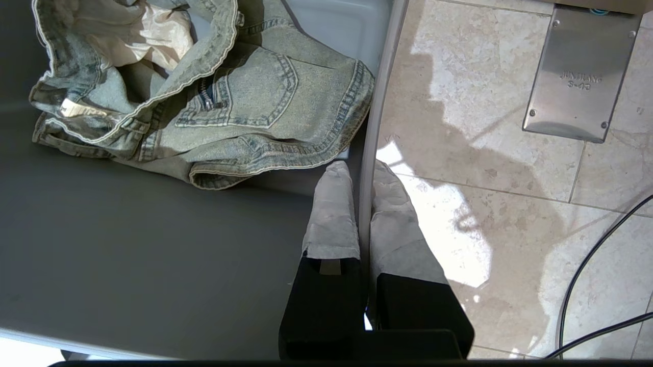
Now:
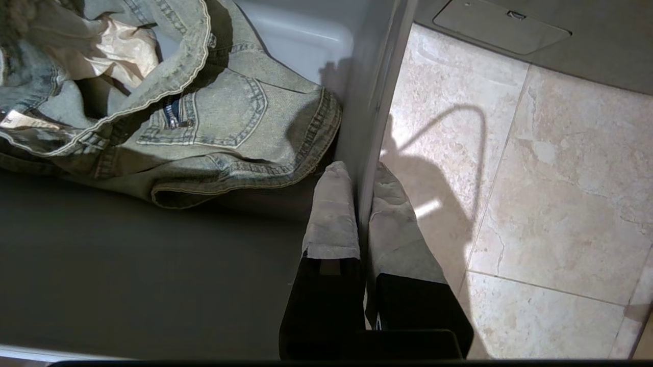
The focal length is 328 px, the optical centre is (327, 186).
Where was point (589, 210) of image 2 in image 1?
out of view
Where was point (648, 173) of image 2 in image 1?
out of view
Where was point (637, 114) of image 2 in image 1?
out of view
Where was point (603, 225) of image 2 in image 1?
out of view
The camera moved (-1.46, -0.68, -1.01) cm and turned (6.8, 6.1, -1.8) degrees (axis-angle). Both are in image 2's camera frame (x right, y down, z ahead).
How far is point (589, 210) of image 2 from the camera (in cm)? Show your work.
In image 1: out of view, so can't triangulate
Depth ≈ 67.5 cm
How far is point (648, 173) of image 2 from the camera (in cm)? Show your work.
In image 1: out of view, so can't triangulate
Depth ≈ 63.9 cm
